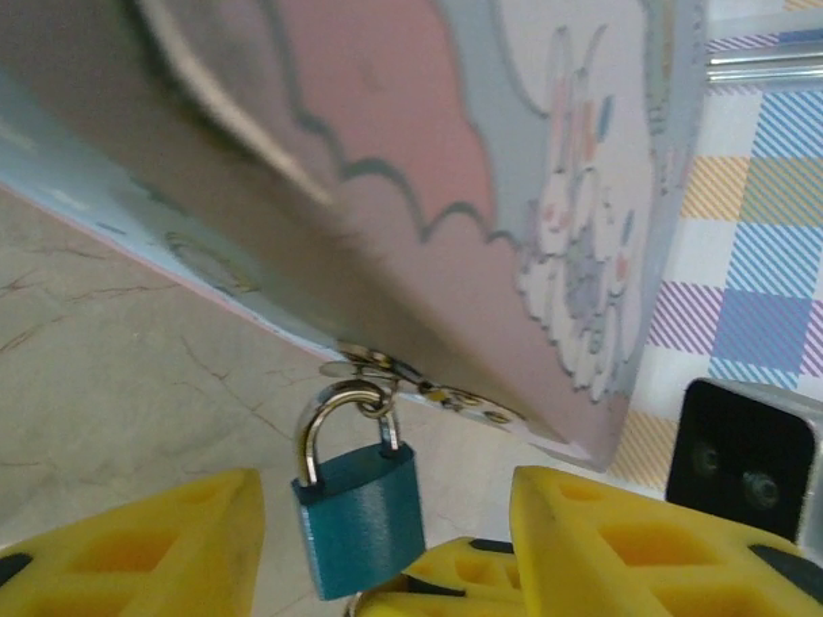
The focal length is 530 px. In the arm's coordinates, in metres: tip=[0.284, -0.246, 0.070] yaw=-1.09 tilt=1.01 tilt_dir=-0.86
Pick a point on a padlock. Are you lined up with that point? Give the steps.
Padlock: at (358, 498)
Where the gripper would land if it went straight down: (342, 477)
Offset right in the image ≈ 0.001 m
Offset up in the image ≈ -0.004 m
Image right, in the arm's axes = (cos(yaw), sin(yaw)) = (cos(-1.09), sin(-1.09)) = (0.462, -0.887)
Image up, in the arm's axes = (-sin(yaw), cos(yaw)) = (0.887, 0.462)
Move = offset right × image right + offset up × image up = 0.001 × (0.462, -0.887) + (-0.004) × (0.887, 0.462) = (-0.003, -0.003) m
New position = tip + move = (0.284, -0.246) + (-0.003, -0.003) = (0.281, -0.249) m
Distance to move = √((-0.003)² + (-0.003)²) = 0.004 m
Lined up (within 0.02 m)? 0.004 < 0.02, so yes
